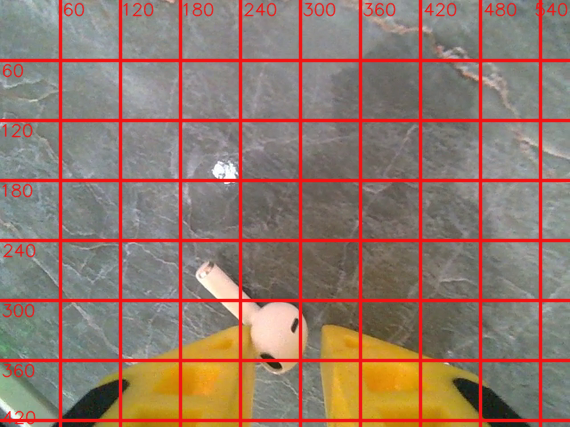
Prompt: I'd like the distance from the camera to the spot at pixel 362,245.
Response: 82 mm

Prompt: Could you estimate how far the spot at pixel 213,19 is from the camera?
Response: 76 mm

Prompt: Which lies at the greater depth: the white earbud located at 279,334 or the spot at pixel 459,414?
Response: The white earbud located at 279,334

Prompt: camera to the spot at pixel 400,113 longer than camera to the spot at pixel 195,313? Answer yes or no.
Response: No

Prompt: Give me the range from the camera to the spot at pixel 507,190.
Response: 70 mm

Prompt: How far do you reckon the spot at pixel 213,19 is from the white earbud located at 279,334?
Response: 74 mm

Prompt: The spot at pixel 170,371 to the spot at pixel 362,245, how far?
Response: 49 mm

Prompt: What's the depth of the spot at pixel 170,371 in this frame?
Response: 69 mm

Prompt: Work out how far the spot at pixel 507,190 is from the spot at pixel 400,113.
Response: 27 mm

